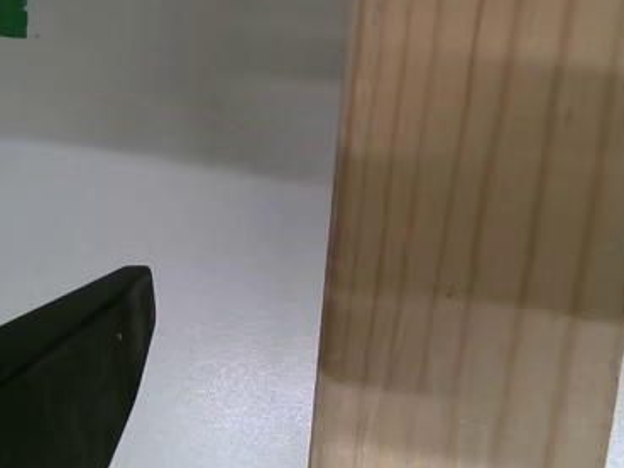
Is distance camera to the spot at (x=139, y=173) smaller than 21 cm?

Yes

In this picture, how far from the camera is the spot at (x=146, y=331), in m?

It's about 0.107 m away.

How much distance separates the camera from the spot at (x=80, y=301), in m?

0.092 m or so.

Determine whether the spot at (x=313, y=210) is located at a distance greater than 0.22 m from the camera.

No

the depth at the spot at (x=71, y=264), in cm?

15.7 cm.

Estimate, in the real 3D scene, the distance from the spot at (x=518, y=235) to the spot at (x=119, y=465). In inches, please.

~5.0 in

